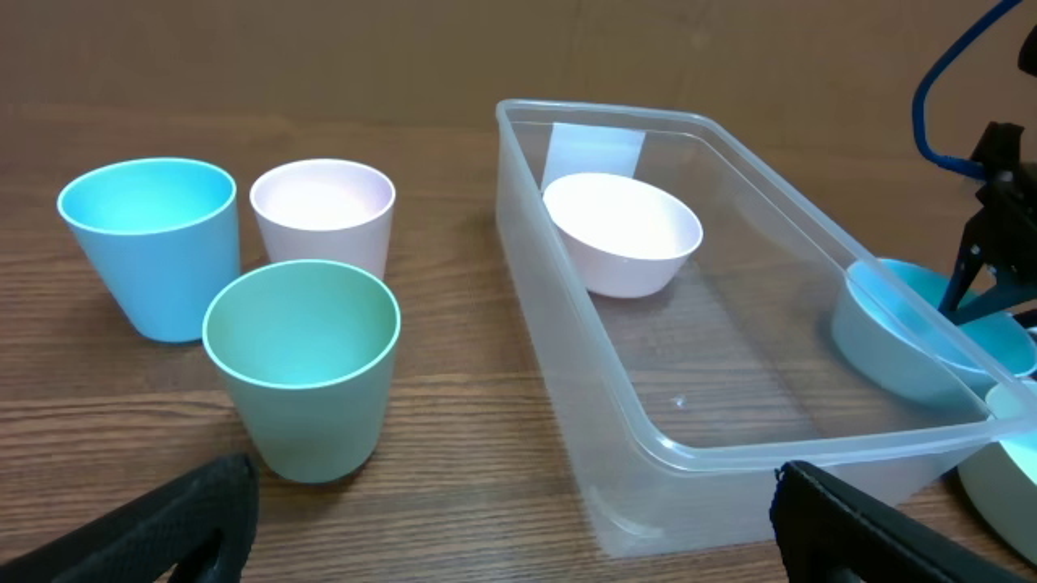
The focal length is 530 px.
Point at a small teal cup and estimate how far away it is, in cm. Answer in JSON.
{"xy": [149, 211], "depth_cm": 29.5}
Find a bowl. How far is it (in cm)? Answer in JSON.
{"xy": [627, 227], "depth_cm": 43.6}
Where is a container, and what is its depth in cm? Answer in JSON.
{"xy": [704, 386], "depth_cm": 33.7}
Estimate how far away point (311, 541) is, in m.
0.228
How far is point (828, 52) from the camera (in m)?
0.623
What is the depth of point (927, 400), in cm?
25.6
